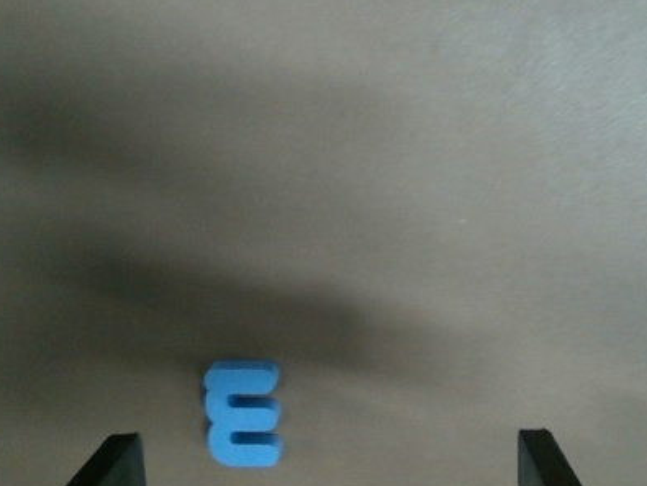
The range from the camera to the point at (321, 378) is 223 mm.
Of the two, the point at (393, 436) and the point at (487, 40), the one nearest the camera is the point at (487, 40).
From the lens, the point at (215, 355) is about 225 mm away.
In camera coordinates, the point at (13, 324) has a depth of 229 mm.
